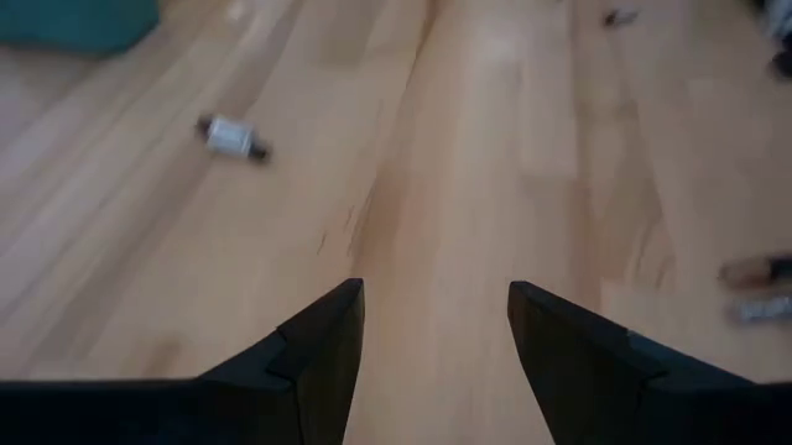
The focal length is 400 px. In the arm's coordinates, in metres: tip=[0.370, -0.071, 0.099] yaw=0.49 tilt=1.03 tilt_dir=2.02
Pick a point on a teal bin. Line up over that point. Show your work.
Teal bin: pixel (97, 26)
Where the gripper would land: (404, 403)
Error right in the image ≈ -0.247 m
Error up in the image ≈ 0.270 m
Image right, in the arm's axes = (cos(yaw), sin(yaw)) = (cos(0.49), sin(0.49)) = (0.882, 0.471)
Image up, in the arm's axes = (-sin(yaw), cos(yaw)) = (-0.471, 0.882)
Move = error right · image right + error up · image up = -0.247 · (0.882, 0.471) + 0.270 · (-0.471, 0.882) = (-0.345, 0.122) m
New position = tip + move = (0.370, -0.071) + (-0.345, 0.122) = (0.025, 0.051) m
Length of the move = √((-0.345)² + 0.122²) = 0.366 m
Already lined up (within 0.02 m)? 0.366 ≥ 0.02, so no
